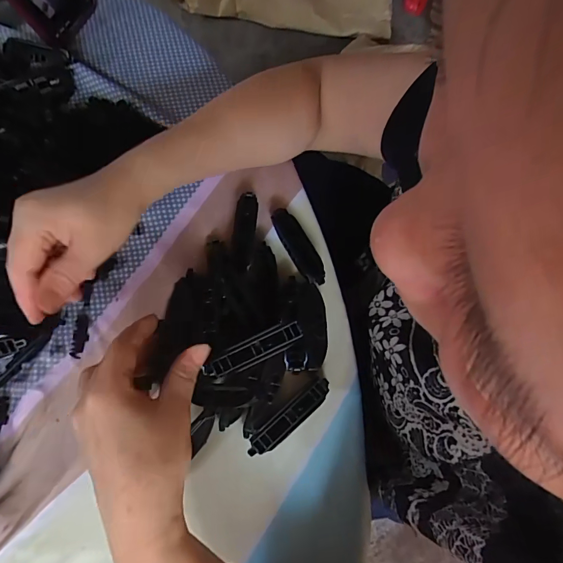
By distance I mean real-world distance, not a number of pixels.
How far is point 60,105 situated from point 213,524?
0.412 meters

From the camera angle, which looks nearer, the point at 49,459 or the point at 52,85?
the point at 49,459

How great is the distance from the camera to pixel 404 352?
0.285 metres

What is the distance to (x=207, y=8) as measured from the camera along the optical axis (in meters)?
1.416

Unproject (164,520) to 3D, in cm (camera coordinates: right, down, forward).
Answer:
(-6.3, 12.8, 21.6)

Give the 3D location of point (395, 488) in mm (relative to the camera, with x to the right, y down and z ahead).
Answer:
(85, 153, 298)

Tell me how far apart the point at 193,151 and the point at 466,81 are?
0.741ft

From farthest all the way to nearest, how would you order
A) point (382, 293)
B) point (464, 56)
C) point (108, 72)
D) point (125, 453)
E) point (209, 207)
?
1. point (108, 72)
2. point (209, 207)
3. point (382, 293)
4. point (125, 453)
5. point (464, 56)

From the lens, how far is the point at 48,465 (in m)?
0.320

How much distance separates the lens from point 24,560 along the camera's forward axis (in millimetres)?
305

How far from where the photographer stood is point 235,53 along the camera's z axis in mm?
1399

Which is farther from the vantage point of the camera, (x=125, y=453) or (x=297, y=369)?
(x=297, y=369)

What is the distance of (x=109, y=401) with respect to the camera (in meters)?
0.228

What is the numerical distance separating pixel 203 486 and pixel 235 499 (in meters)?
0.027

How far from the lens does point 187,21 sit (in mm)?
1394

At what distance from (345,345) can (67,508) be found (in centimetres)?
25.4

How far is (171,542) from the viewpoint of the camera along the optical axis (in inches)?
8.48

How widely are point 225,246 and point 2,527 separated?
0.278 meters

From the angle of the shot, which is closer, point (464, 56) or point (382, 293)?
point (464, 56)

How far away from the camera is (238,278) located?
13.99 inches

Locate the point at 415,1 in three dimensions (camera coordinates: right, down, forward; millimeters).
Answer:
(496, -1035, 1492)

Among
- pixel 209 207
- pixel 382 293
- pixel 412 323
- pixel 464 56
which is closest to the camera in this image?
pixel 464 56

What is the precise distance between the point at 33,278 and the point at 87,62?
0.290m
